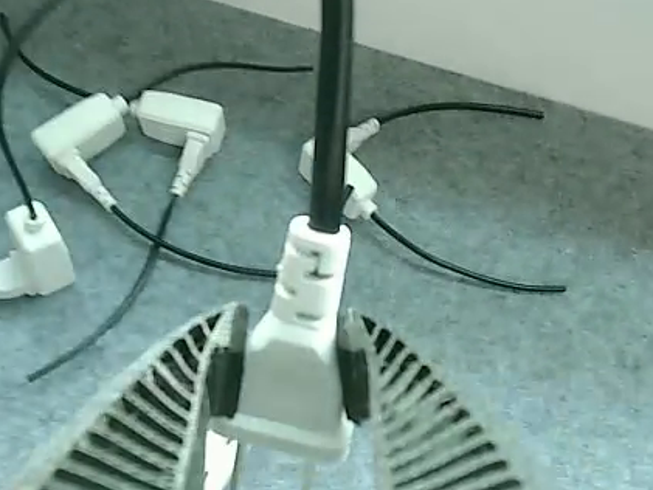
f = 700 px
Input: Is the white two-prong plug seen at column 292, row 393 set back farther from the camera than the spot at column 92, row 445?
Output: yes
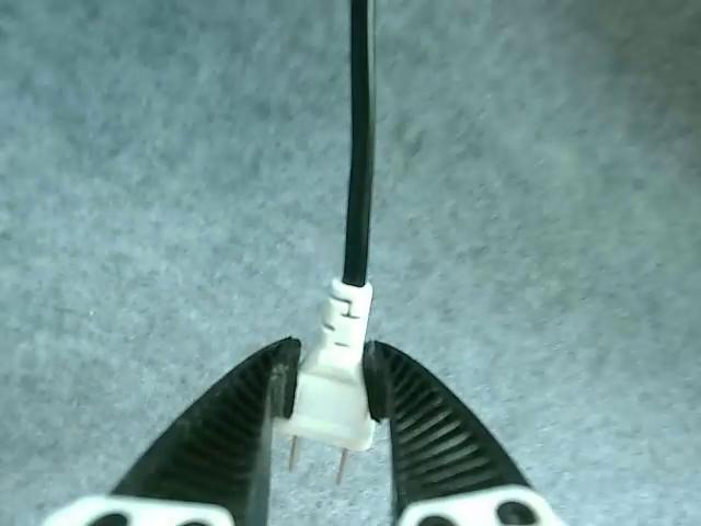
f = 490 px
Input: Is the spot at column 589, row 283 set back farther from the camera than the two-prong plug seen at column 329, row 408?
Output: yes
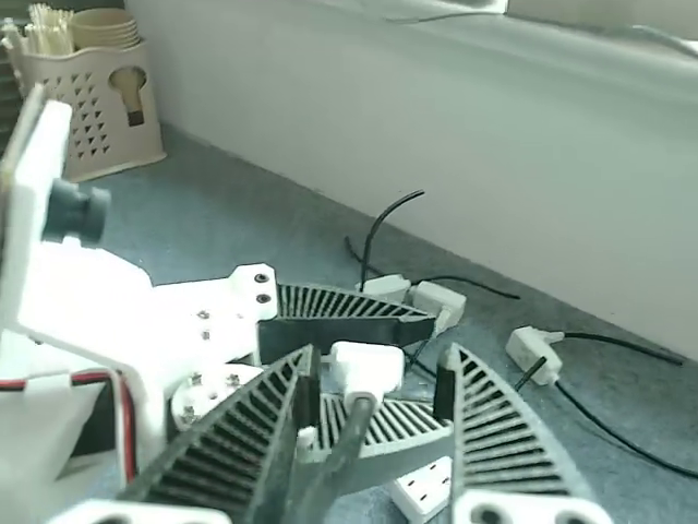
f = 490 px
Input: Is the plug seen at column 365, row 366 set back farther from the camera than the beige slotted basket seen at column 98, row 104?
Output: no
